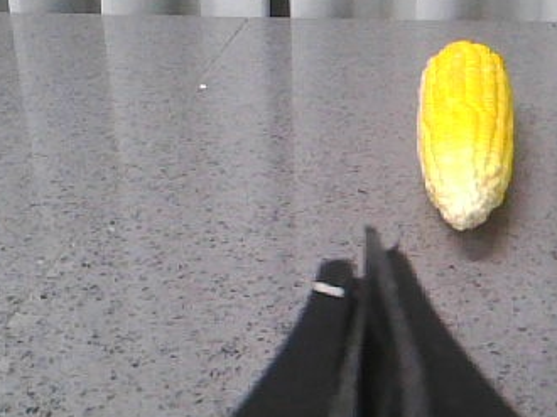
(1) distance left right from fingers to the corn (metres)? Count right as positive.
Solution: +0.048
(2) depth from camera for the corn
(Unit: metres)
Solution: 0.380
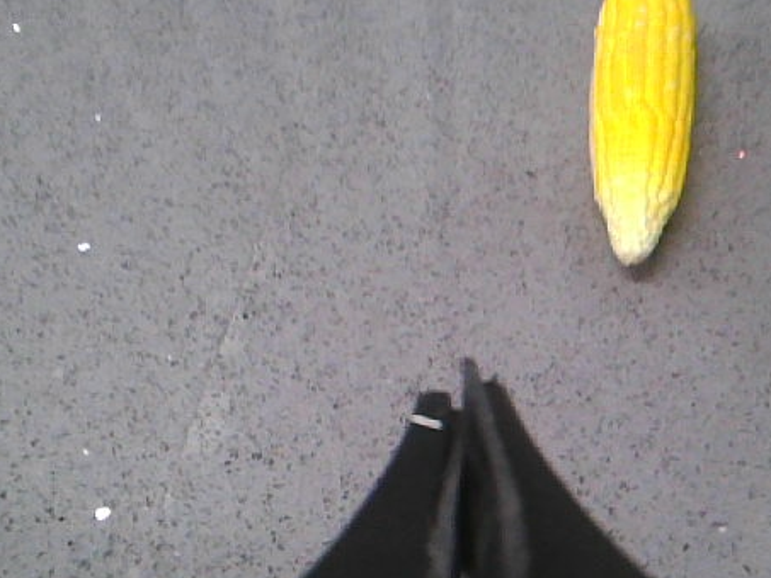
(3) distance left right from fingers to the whole cob (metres)? Positive means right.
Solution: +0.083
(4) depth from camera for the whole cob
(Unit: metres)
Solution: 0.385
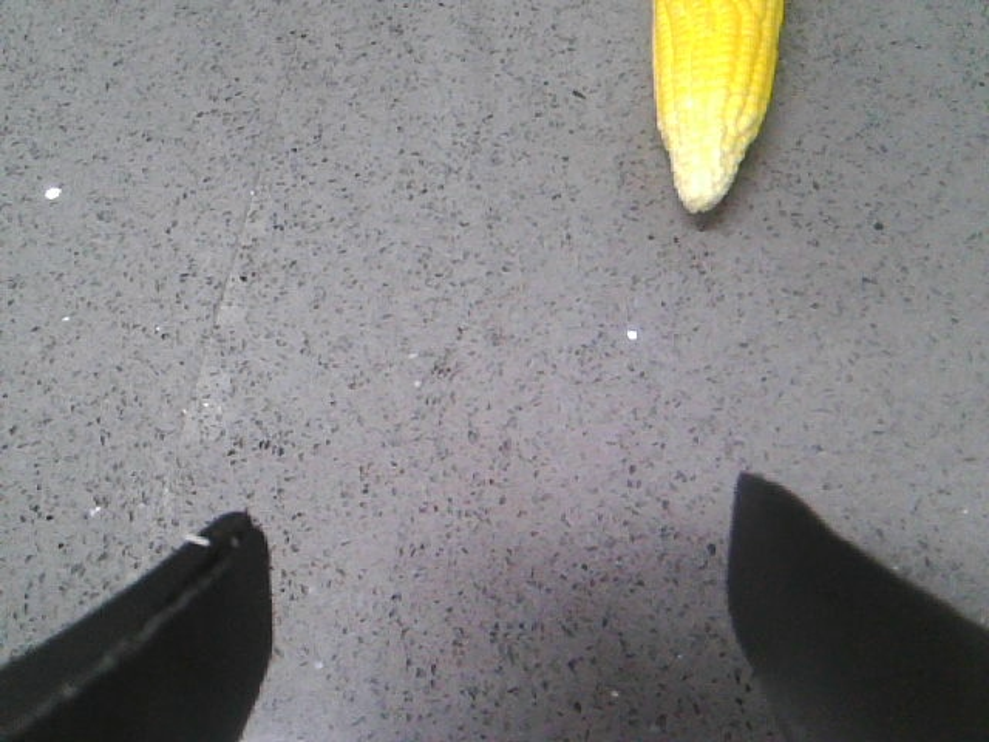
(5) distance left right from fingers to the corn (metres)? Positive means right.
Solution: +0.074
(6) depth from camera for the corn
(Unit: metres)
Solution: 0.271
